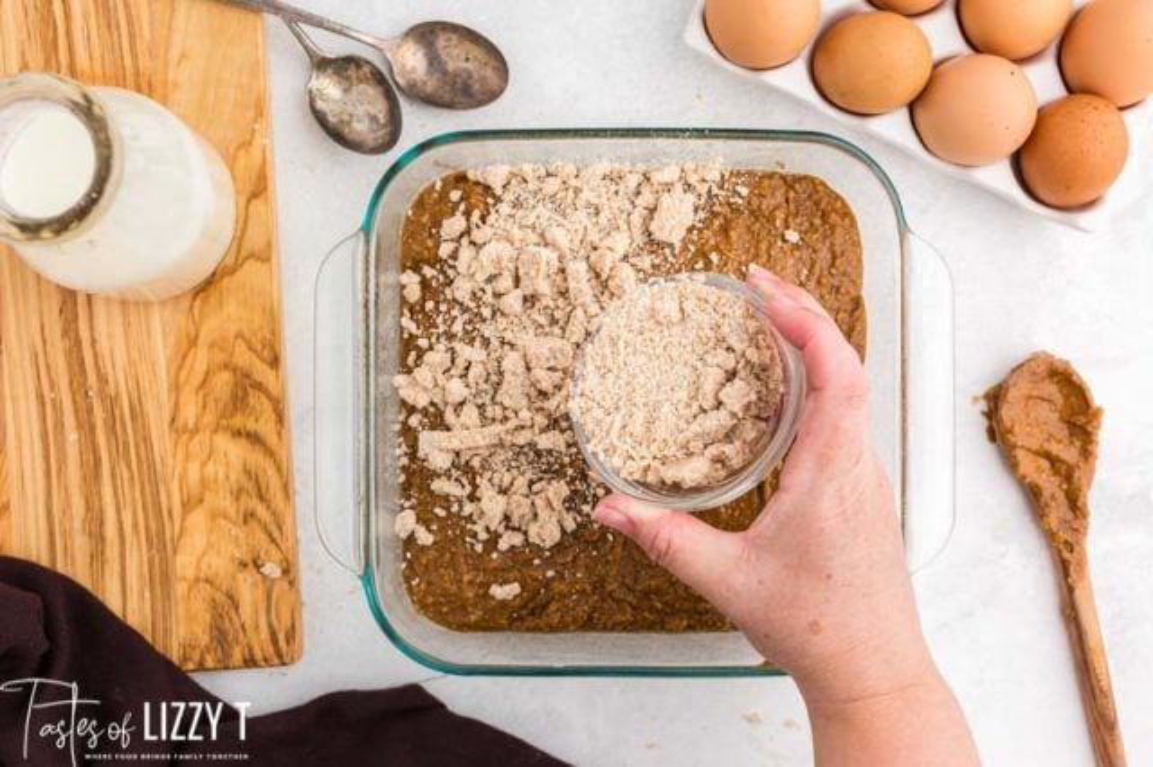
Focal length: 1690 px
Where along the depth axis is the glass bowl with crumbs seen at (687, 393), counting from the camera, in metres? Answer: That's 0.608 m.
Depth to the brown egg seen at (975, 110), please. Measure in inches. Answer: The depth is 25.9 in.
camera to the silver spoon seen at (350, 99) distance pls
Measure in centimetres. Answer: Somewhere near 68.8 cm.
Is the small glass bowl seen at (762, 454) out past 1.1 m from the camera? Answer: No
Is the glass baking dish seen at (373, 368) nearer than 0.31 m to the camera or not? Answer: No
